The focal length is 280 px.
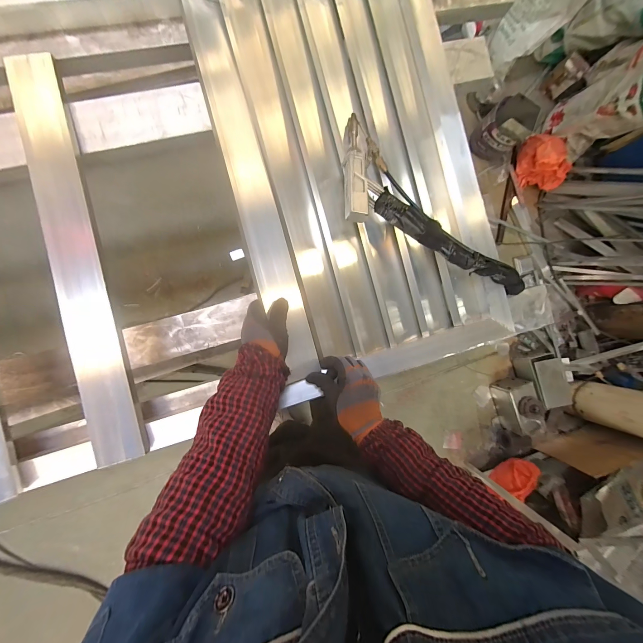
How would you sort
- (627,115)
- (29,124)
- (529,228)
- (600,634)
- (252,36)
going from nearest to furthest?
(600,634), (29,124), (252,36), (627,115), (529,228)

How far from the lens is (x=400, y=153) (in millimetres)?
625

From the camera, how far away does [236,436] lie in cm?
38.1

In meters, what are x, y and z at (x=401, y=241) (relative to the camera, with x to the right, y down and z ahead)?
(0.173, -0.173, 0.617)

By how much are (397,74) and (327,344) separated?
0.610 m

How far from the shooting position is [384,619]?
0.194m

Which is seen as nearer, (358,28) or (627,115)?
(358,28)

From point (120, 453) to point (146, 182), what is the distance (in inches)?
46.11

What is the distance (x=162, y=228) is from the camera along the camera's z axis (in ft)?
4.222

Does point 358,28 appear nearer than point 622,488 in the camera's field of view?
Yes

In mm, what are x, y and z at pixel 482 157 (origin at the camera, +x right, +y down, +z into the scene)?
(851, -865, 1502)

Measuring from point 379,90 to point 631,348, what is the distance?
176.4 centimetres

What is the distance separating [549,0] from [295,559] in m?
2.175

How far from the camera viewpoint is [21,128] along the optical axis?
505 mm

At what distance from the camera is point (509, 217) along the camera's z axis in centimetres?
151.6

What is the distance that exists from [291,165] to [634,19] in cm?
180.1

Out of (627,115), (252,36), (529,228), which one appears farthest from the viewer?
(529,228)

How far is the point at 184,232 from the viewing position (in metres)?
1.311

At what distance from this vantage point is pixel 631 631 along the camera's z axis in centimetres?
18.1

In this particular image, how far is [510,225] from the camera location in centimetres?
149.3

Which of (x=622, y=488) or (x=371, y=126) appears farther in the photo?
(x=622, y=488)

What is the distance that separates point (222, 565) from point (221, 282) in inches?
47.88

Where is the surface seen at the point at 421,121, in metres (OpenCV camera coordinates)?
(0.222, -0.442, 0.630)
